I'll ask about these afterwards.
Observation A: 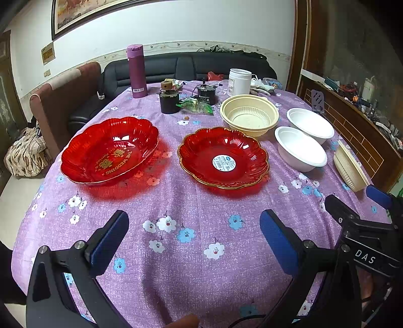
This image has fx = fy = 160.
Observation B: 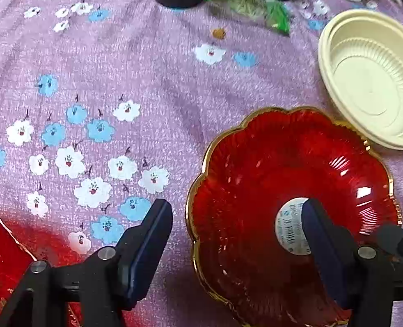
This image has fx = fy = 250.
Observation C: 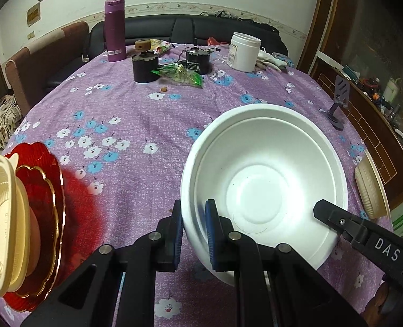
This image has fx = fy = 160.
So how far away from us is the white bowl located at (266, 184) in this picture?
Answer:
16.1 centimeters
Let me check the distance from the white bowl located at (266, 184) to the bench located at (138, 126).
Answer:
18.7 centimeters
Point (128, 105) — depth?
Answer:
24.8 centimeters
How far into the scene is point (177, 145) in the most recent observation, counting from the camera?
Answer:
21.1 centimeters
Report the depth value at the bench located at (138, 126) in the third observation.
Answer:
22.2 centimeters
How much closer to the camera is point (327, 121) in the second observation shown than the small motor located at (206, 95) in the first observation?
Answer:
27.8 centimeters
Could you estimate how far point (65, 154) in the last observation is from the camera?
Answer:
17.4 centimeters
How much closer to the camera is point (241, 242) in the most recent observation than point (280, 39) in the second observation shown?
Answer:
15.3 centimeters
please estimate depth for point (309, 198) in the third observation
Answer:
14.1 centimeters
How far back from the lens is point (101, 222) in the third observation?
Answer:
13.6 centimeters
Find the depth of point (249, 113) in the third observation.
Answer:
13.5 centimeters
